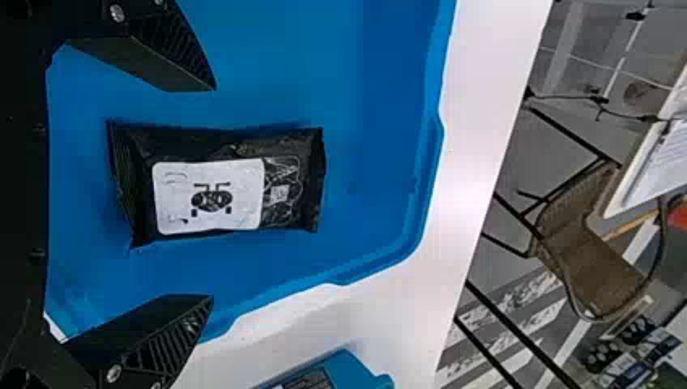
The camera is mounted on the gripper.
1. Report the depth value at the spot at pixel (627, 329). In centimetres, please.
Its depth is about 686.4cm.
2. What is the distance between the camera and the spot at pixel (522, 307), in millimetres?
Around 3192mm.
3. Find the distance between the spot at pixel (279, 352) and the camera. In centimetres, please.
That's 41.5cm.
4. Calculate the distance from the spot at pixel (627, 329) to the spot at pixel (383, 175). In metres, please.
It comes to 9.044m.
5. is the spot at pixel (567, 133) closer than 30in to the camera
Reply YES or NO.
NO
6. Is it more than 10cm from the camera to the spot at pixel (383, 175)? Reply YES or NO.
YES
